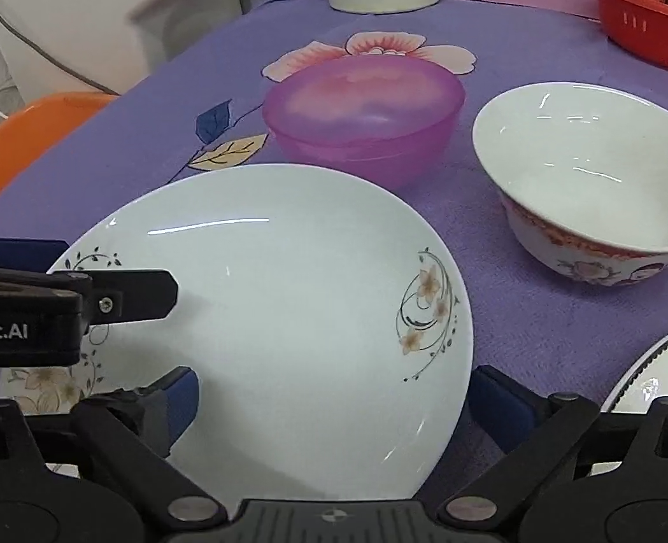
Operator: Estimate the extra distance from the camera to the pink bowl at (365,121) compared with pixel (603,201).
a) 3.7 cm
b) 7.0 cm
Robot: b
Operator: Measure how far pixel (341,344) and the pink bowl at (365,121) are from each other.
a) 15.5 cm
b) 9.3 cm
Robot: a
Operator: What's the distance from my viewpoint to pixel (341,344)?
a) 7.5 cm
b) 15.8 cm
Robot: b
